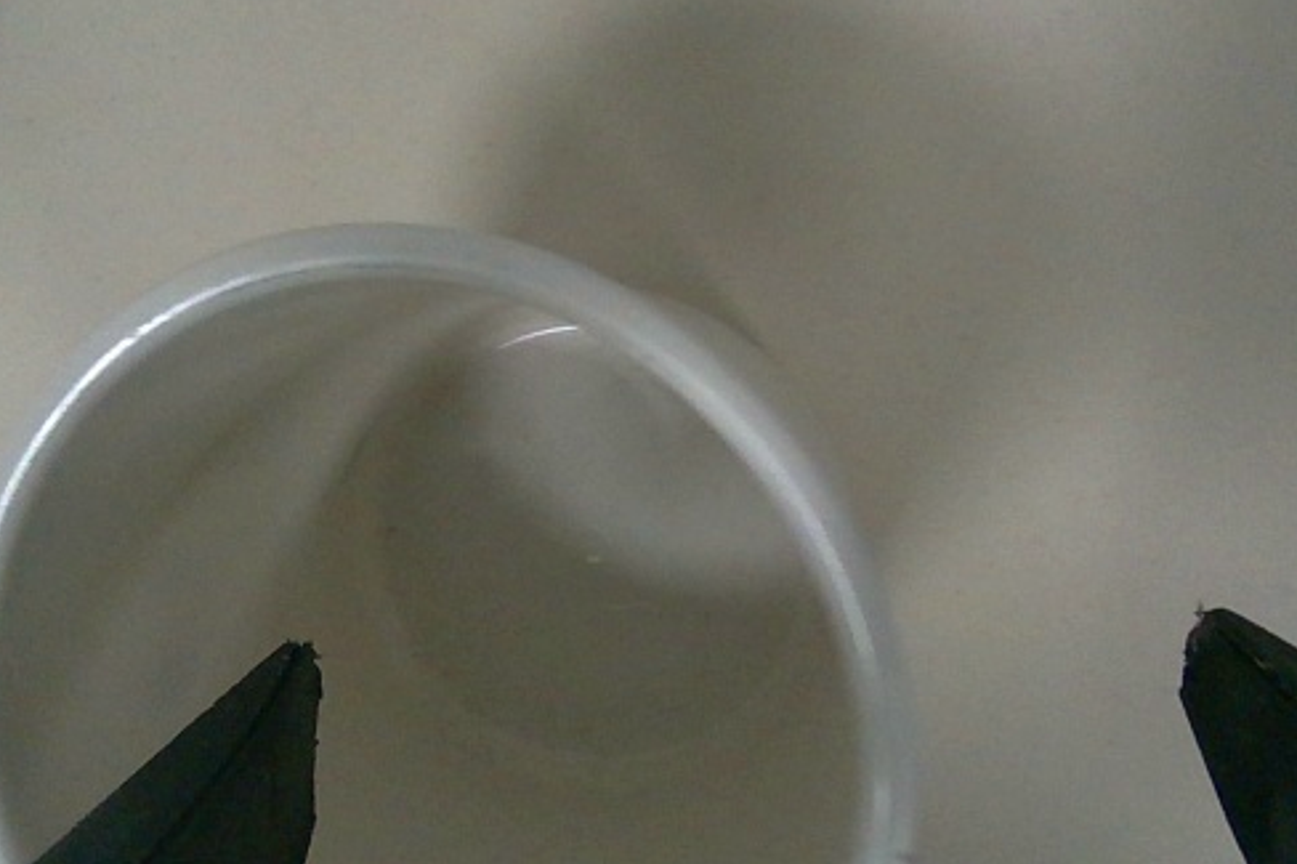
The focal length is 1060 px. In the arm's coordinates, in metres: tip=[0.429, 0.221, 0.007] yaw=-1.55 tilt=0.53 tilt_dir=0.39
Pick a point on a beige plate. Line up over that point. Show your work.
Beige plate: at (1029, 91)
Where the gripper would land: (759, 535)
Error right in the picture: about 0.039 m
Error up in the picture: about 0.070 m
Picture right, in the arm's axes = (cos(yaw), sin(yaw)) = (cos(-1.55), sin(-1.55)) = (0.021, -1.000)
Picture up, in the arm's axes = (-sin(yaw), cos(yaw)) = (1.000, 0.021)
Move = error right * picture right + error up * picture up = 0.039 * (0.021, -1.000) + 0.070 * (1.000, 0.021) = (0.071, -0.038) m
Target = tip + move = (0.429, 0.221) + (0.071, -0.038) = (0.500, 0.183) m
Distance to move = sqrt(0.071^2 + (-0.038)^2) = 0.081 m
Lined up before moving (within 0.02 m)? 0.081 >= 0.02, so no
